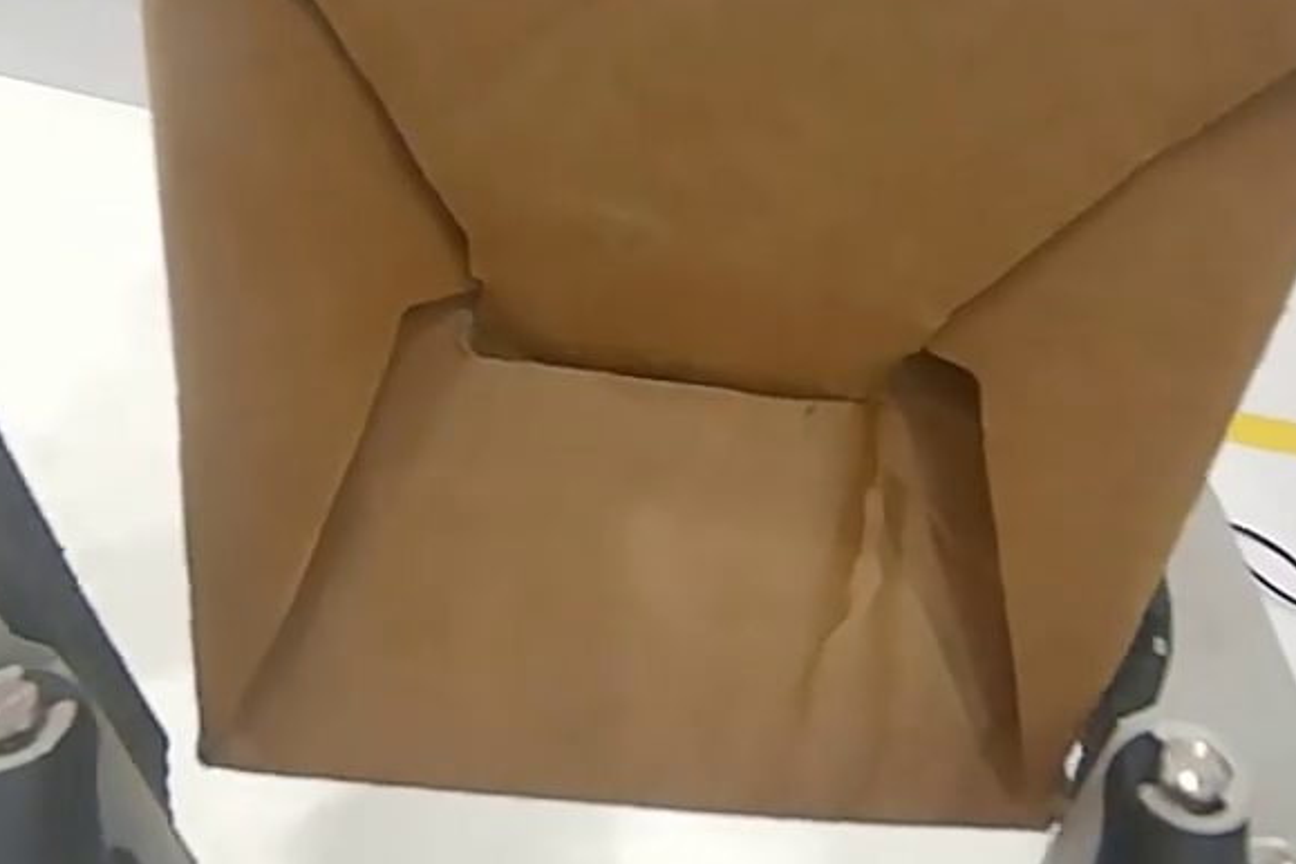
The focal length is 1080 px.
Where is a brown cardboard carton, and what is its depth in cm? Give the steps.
Location: (744, 186)
Opposite edges: (162, 196), (1278, 305)
Apparent size = sqrt((1278 - 162)**2 + (305 - 196)**2) = 1121 px
True size ~ 8.5 cm
Distance = focal length * true size / apparent size = 1080 * 8.5 / 1121 = 8.2 cm
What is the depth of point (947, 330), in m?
0.091
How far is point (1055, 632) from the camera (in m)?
0.095
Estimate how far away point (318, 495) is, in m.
0.094
